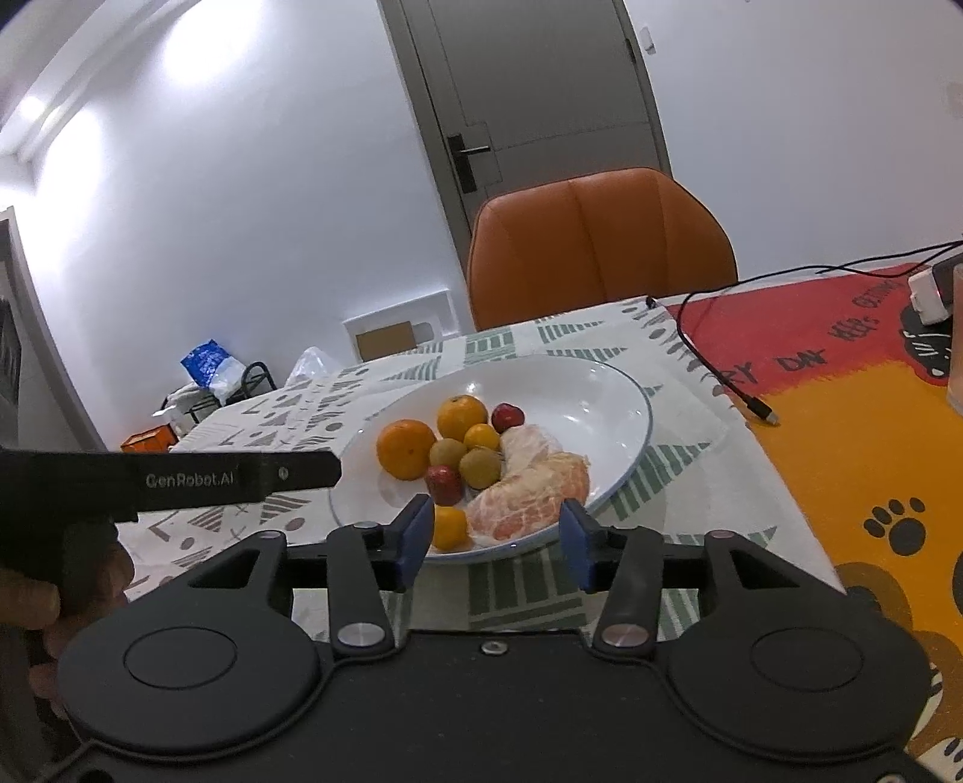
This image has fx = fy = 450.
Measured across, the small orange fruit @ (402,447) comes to 0.037m.
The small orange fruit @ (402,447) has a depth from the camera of 0.297m.
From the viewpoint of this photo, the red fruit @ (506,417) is 0.315m away.
